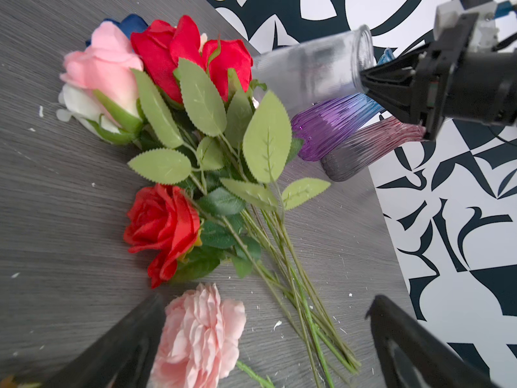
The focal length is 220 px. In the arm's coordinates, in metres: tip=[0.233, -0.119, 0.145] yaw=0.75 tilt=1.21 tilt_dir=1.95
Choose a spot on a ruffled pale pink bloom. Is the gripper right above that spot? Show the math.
Ruffled pale pink bloom: pixel (201, 332)
Spot straight below the gripper: (144, 326)
Gap right in the picture ≈ 0.021 m
Gap up in the picture ≈ -0.004 m
Picture right, in the arm's axes = (cos(yaw), sin(yaw)) = (cos(0.75), sin(0.75)) = (0.732, 0.682)
Picture up, in the arm's axes = (-sin(yaw), cos(yaw)) = (-0.682, 0.732)
Move = gap right × picture right + gap up × picture up = 0.021 × (0.732, 0.682) + (-0.004) × (-0.682, 0.732) = (0.018, 0.011) m
New position = tip + move = (0.233, -0.119) + (0.018, 0.011) = (0.251, -0.108) m
Length of the move = √(0.018² + 0.011²) = 0.021 m
Lined up (within 0.02 m)? 0.021 ≥ 0.02, so no
